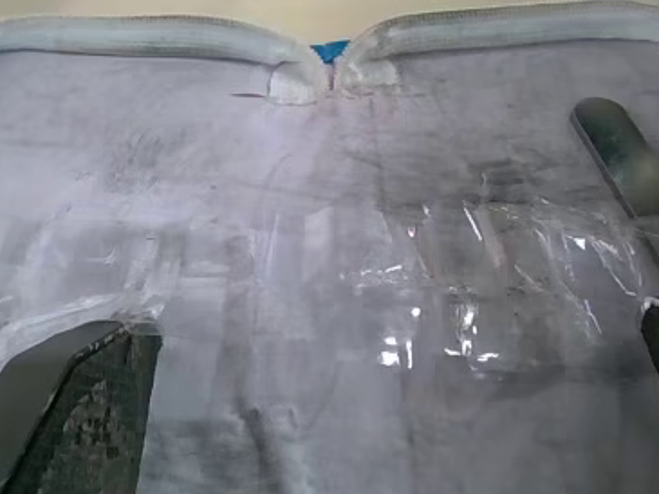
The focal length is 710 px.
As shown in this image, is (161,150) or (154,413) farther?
(161,150)

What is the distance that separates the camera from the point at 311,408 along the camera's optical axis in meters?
0.098

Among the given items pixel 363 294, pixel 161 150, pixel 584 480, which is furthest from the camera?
pixel 161 150

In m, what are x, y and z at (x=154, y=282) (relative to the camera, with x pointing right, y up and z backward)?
(-0.028, -0.006, -0.113)

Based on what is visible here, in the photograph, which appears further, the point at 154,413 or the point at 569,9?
the point at 569,9

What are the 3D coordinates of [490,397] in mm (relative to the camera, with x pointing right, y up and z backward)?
(22, -21, -98)

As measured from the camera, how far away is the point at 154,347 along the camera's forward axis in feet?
0.333

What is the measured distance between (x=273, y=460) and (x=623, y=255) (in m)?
0.065

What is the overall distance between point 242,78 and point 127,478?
0.305 feet

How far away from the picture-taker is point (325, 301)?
4.34 inches

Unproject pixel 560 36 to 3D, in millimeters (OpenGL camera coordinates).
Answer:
(53, 48, -162)

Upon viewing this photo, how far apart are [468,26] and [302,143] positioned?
0.173ft

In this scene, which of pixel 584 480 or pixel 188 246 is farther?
pixel 188 246

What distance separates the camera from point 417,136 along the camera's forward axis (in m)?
0.139

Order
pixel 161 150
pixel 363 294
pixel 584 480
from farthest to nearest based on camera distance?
pixel 161 150
pixel 363 294
pixel 584 480

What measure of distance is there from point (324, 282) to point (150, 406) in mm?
33

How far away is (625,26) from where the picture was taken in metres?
0.160

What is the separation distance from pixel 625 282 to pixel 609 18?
0.077 meters

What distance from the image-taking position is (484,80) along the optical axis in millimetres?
152

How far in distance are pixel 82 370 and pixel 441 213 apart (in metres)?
0.068

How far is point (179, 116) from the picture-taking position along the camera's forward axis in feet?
0.473

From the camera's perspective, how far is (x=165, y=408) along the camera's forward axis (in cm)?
9.8

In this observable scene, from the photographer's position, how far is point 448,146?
0.137 m
